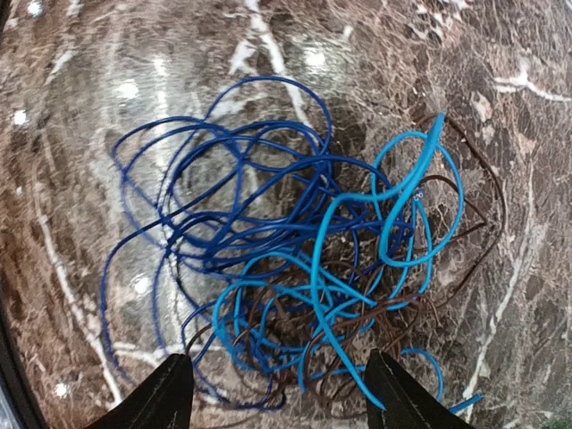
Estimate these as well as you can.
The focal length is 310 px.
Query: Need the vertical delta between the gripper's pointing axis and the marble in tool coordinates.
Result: Up 10.3 centimetres.
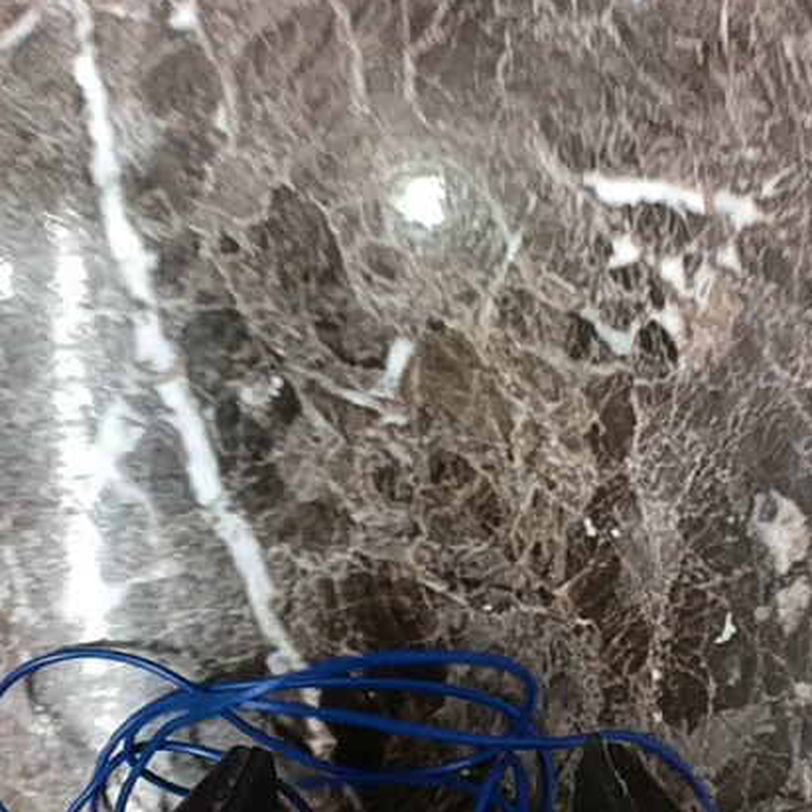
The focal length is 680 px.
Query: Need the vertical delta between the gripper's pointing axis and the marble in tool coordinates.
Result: Up 5.4 centimetres.
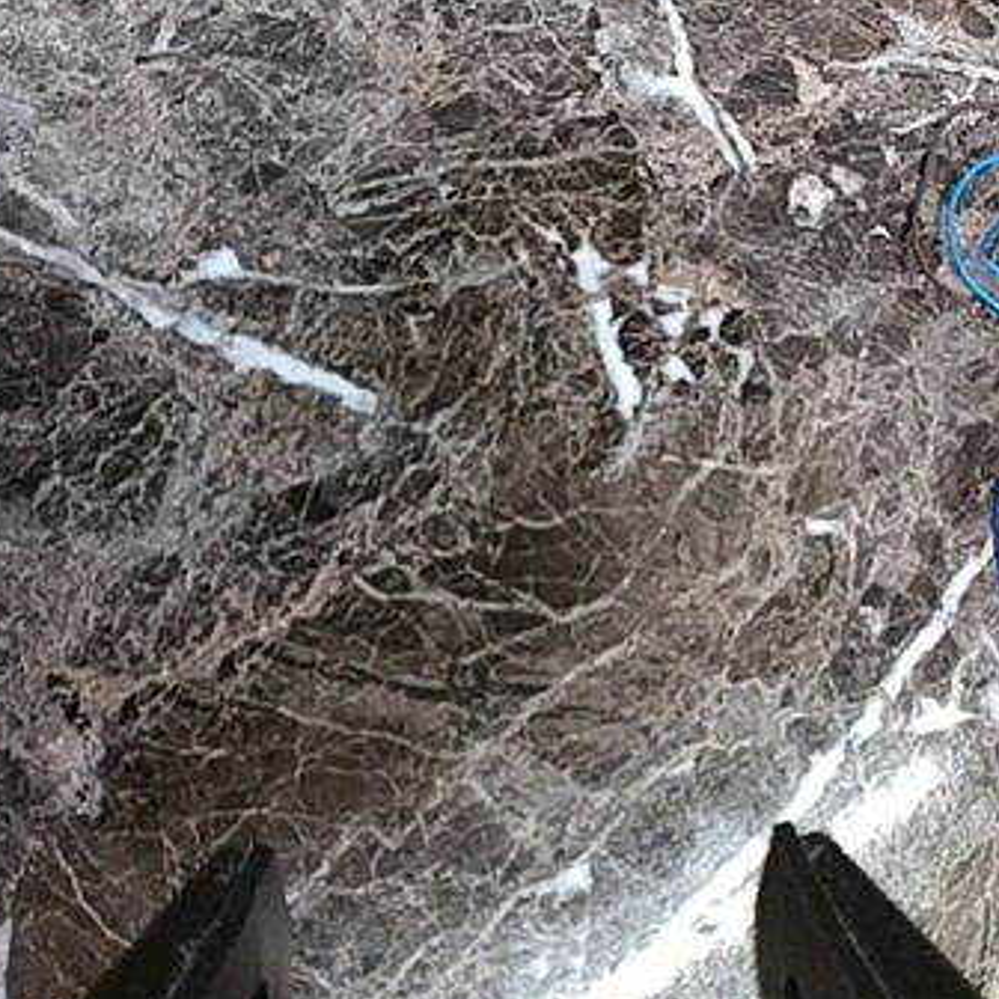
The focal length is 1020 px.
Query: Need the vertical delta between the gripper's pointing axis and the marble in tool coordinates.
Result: Up 1.3 centimetres.
